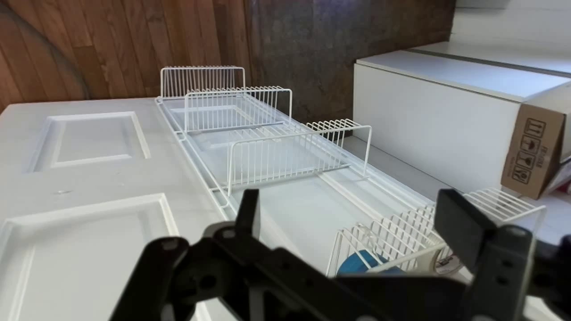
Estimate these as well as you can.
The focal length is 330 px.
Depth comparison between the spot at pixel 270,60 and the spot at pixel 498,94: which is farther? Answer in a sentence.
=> The spot at pixel 270,60, it's more distant.
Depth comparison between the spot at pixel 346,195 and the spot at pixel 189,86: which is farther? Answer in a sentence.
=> The spot at pixel 189,86, it's more distant.
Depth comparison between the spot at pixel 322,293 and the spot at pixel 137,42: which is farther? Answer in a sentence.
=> The spot at pixel 137,42, it's more distant.
